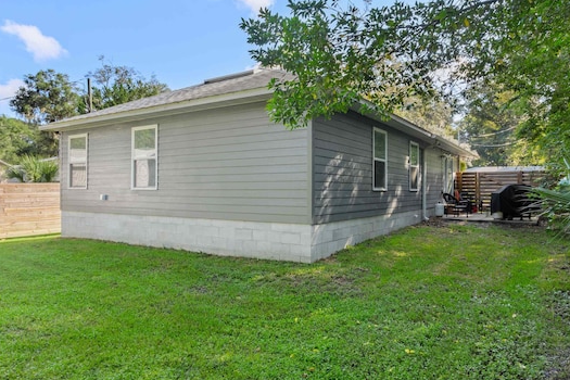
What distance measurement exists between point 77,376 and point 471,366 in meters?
2.75

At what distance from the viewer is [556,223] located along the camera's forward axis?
346 centimetres

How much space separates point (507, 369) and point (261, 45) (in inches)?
122

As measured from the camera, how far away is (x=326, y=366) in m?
2.53

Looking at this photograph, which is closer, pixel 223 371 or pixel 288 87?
pixel 223 371

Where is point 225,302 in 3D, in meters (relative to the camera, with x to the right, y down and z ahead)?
(-0.69, 1.29, 4.05)

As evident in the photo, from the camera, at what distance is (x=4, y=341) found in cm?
309

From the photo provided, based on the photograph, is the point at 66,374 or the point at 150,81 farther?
the point at 150,81

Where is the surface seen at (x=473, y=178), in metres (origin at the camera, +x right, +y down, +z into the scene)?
(8.03, -0.49, 14.47)

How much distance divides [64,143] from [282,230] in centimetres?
734

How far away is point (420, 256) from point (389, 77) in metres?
3.67

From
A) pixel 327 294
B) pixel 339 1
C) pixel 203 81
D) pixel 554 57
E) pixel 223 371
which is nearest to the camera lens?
pixel 223 371

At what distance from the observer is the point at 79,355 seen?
110 inches

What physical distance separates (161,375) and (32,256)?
20.2 ft

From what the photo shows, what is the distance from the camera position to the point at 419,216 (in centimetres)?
1061

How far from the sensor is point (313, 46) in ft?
9.58

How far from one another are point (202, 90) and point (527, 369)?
7428 mm

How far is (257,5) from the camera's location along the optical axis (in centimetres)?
305

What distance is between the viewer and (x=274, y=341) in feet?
9.82

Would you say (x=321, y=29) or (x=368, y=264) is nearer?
(x=321, y=29)

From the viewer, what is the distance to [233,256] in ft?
21.4

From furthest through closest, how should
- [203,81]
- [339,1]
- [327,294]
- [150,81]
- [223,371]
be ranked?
1. [150,81]
2. [203,81]
3. [327,294]
4. [339,1]
5. [223,371]

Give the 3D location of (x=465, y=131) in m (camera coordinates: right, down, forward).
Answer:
(17.44, -5.63, 32.81)
